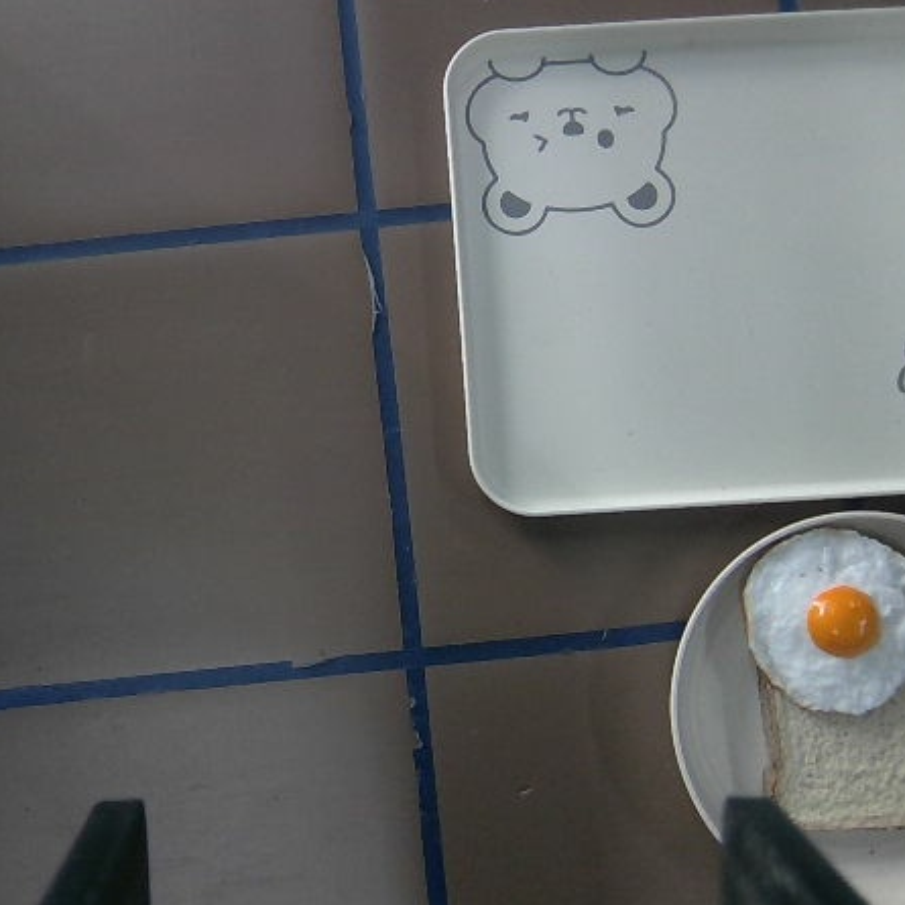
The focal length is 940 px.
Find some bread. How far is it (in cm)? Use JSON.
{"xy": [901, 765], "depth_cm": 46.9}
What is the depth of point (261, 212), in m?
0.52
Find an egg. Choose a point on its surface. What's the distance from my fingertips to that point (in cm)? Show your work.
Where the fingertips would meet: pixel (426, 823), depth ≈ 16.0 cm
Egg: pixel (838, 615), depth ≈ 45.8 cm
Ahead = object depth - fingertip depth = 45.8 - 16.0 = 29.8 cm
Right of the fingertips ≈ 22.3 cm
Down from the fingertips ≈ 0.7 cm
Straight-line distance = √(ahead² + right² + down²) = √(29.8² + 22.3² + 0.7²) = 37.2 cm
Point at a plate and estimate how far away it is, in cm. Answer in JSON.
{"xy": [901, 869], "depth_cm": 47.3}
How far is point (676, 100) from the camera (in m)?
0.52
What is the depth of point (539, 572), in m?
0.50
